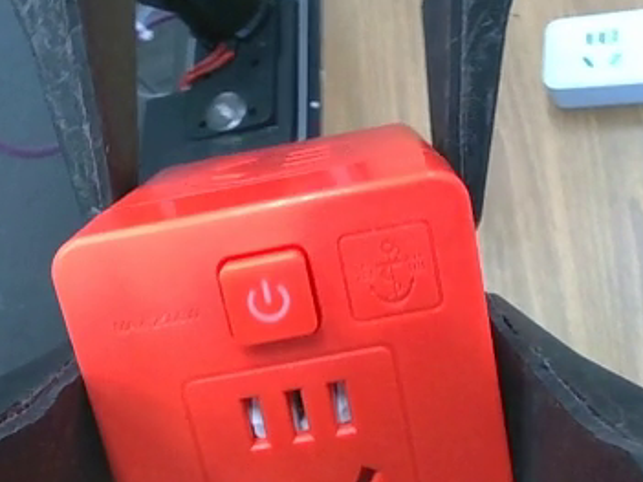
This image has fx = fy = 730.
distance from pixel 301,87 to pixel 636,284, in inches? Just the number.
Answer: 9.8
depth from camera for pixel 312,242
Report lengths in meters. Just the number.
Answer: 0.100
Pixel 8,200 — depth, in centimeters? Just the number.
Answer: 57.9
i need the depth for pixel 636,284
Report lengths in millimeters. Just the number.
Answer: 356
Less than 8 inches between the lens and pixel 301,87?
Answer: No.
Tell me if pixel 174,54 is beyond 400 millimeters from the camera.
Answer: Yes.
